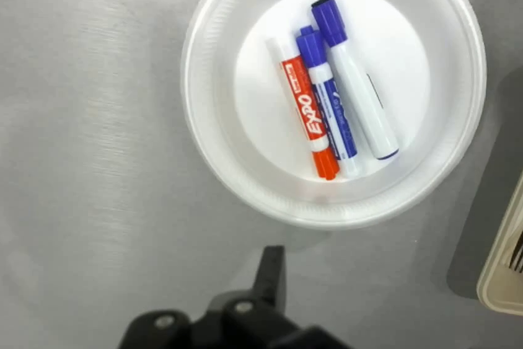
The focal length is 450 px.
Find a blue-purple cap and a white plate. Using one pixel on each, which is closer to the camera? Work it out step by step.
Blue-purple cap: pixel (330, 22), depth ~ 32.3 cm
White plate: pixel (328, 211), depth ~ 38.5 cm
Compare the depths: 32.3 < 38.5
Answer: blue-purple cap
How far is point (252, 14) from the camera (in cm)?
32.9
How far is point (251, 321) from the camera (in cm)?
10.9
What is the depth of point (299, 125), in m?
0.370
